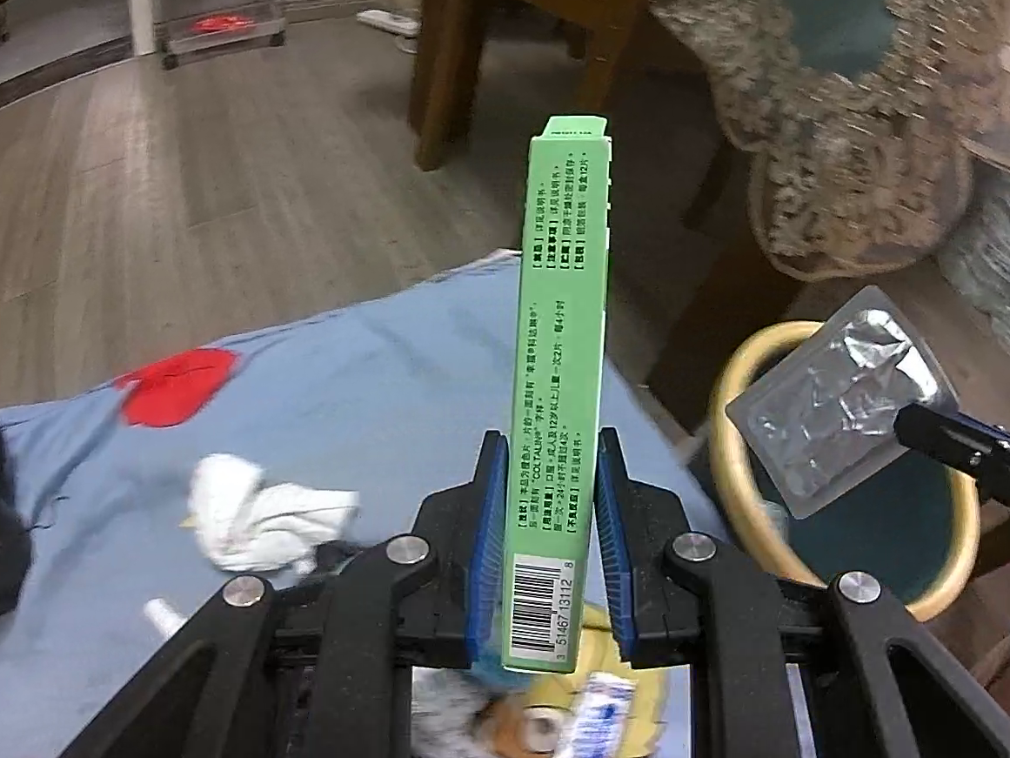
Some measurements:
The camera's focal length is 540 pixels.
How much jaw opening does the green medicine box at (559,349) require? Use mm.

16 mm.

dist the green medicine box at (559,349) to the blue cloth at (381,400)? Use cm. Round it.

24 cm.

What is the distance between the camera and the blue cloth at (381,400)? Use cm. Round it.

32 cm.

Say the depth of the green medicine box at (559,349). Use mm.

103 mm.

